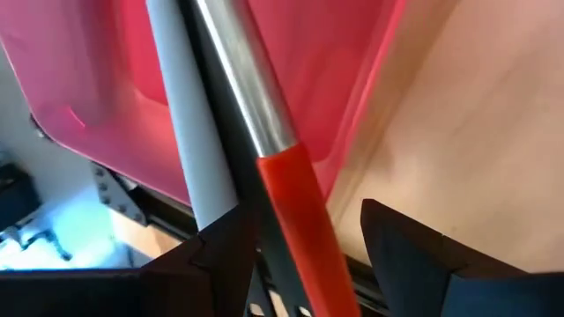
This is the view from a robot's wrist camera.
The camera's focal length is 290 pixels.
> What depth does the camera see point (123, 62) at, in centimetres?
20.9 centimetres
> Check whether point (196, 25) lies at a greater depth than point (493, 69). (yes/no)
no
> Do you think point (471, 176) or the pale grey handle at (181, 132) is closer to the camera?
the pale grey handle at (181, 132)
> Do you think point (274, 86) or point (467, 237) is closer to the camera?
point (274, 86)
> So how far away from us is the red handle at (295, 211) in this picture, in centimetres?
10.7 centimetres
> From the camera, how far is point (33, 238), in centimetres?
310.8 centimetres
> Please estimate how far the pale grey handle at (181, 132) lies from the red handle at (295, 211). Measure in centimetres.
5.8 centimetres
